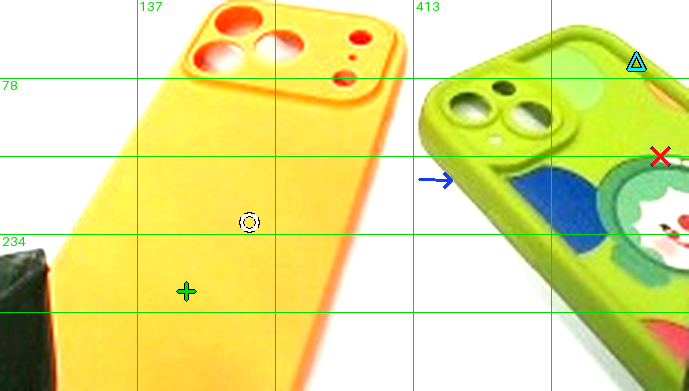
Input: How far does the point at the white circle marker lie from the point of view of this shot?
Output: Approx. 17.8 cm
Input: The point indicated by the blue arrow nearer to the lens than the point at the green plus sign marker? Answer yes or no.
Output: No
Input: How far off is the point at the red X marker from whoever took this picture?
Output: Approx. 19.1 cm
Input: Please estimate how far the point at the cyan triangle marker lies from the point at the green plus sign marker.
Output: Approx. 15.6 cm
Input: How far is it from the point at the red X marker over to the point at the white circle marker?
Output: Approx. 11.8 cm
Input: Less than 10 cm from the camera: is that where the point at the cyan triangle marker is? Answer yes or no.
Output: No
